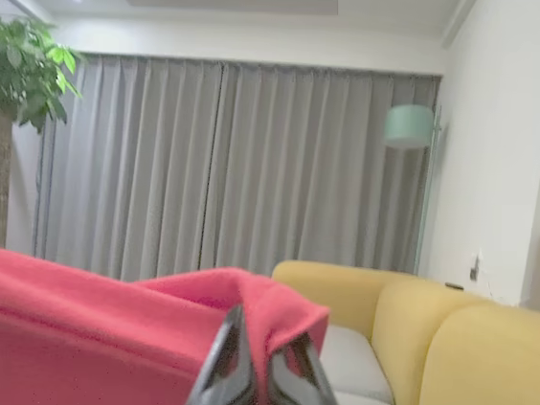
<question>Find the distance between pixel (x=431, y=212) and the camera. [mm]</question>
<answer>3149 mm</answer>
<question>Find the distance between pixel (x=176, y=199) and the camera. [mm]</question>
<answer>3634 mm</answer>
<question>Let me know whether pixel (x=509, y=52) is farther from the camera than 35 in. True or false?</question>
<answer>true</answer>
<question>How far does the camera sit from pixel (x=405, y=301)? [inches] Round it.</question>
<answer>70 in</answer>
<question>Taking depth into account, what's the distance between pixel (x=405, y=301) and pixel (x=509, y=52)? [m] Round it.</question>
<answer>1.11 m</answer>
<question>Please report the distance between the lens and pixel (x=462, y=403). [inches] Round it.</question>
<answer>36 in</answer>
